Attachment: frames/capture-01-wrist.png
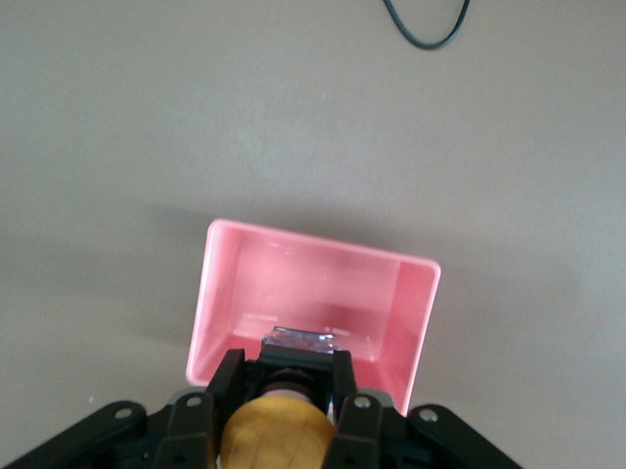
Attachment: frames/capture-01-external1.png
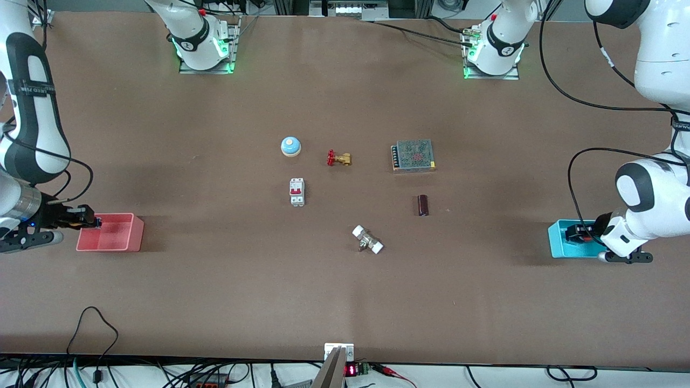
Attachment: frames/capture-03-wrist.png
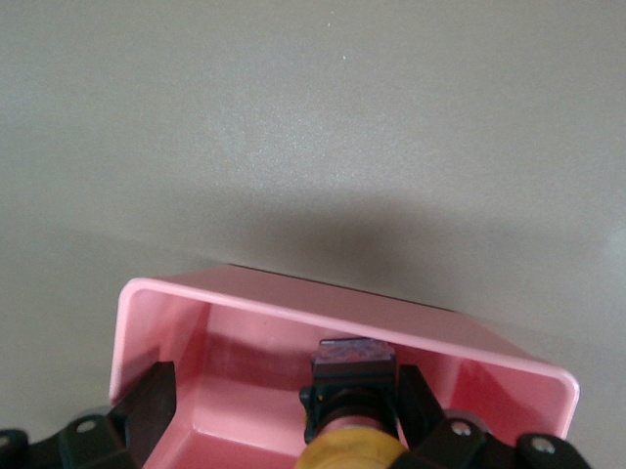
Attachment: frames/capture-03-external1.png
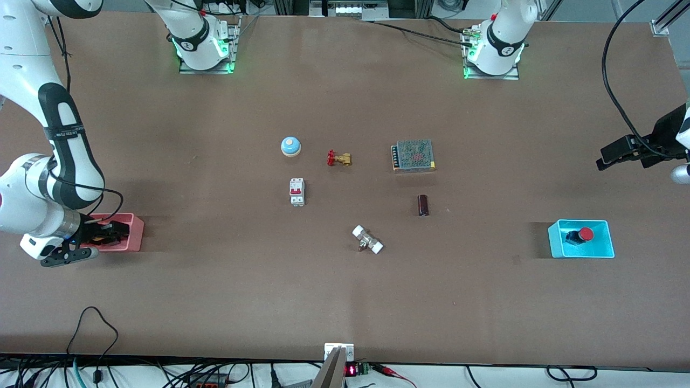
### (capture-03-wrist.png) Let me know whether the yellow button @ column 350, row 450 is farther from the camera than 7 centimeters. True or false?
True

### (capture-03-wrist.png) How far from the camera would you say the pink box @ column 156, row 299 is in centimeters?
13.3

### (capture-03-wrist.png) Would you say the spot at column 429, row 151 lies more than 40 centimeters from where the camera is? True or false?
False

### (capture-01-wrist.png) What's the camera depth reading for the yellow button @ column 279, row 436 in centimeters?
11.6

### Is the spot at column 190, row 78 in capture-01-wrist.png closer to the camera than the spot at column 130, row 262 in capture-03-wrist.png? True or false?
False

